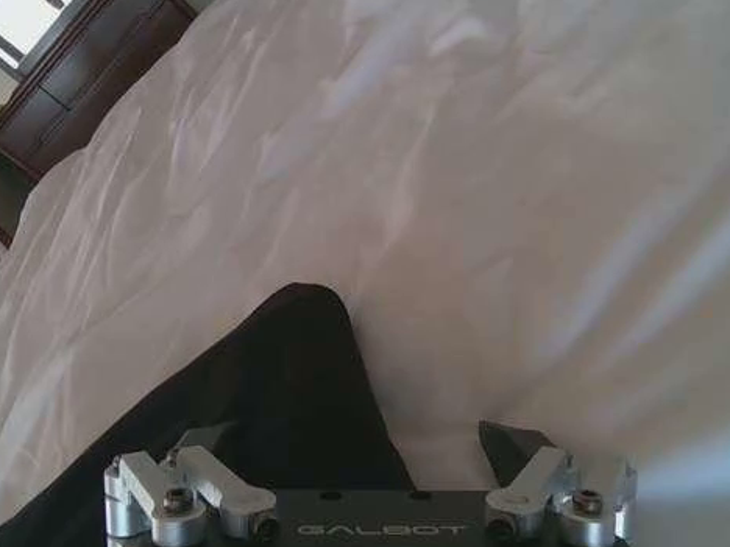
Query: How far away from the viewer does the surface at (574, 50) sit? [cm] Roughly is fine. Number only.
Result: 31
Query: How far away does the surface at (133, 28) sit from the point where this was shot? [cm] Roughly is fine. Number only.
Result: 279
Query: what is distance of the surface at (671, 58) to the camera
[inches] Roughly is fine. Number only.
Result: 10
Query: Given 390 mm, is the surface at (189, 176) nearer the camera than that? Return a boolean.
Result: false
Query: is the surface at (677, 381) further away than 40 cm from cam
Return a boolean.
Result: false
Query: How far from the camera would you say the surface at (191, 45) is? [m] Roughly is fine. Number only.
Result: 1.30
